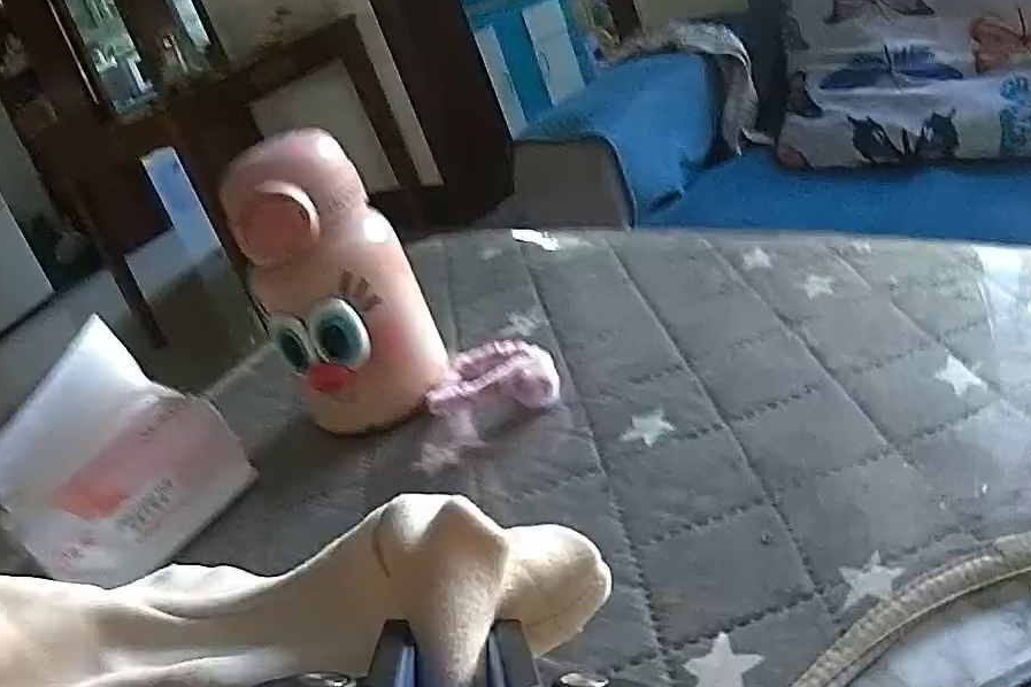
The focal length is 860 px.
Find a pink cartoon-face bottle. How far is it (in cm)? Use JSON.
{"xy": [336, 291], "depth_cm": 40.7}
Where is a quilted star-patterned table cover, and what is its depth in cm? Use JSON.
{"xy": [790, 425], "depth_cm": 33.3}
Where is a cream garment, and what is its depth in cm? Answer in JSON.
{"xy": [23, 654], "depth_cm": 21.1}
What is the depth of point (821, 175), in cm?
129.3
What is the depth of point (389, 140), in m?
2.708
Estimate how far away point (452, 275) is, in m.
0.590
